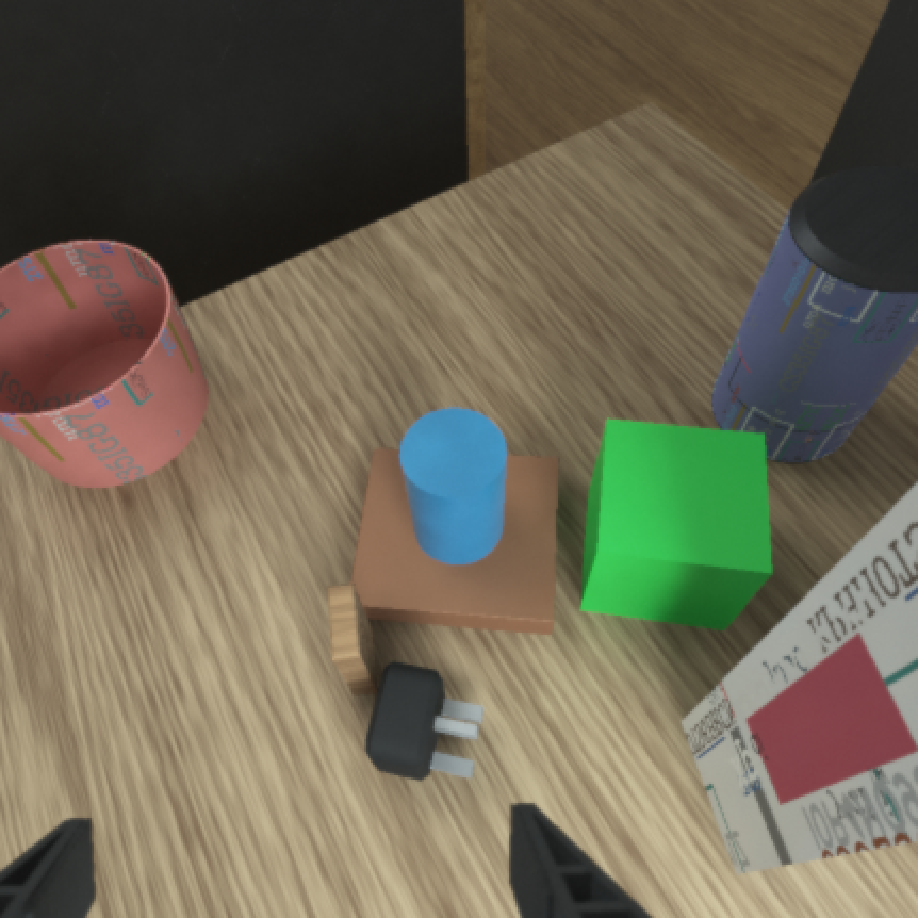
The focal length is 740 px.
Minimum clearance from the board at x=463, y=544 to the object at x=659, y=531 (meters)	0.012 meters
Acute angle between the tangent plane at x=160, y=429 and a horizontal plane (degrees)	85 degrees
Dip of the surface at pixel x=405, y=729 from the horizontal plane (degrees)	1 degree
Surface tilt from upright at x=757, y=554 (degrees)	90 degrees
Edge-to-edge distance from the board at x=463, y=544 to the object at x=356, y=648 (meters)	0.005 meters
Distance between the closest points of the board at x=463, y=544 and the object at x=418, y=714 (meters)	0.029 meters
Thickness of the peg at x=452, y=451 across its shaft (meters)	0.042 meters
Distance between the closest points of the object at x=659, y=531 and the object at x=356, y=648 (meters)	0.095 meters
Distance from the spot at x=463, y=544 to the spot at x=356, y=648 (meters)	0.068 meters
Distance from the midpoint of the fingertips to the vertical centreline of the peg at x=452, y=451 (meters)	0.152 meters
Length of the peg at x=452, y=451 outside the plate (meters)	0.062 meters
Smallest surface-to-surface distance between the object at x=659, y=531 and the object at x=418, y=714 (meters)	0.065 meters
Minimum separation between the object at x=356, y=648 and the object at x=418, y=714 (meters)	0.007 meters
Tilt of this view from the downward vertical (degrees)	32 degrees
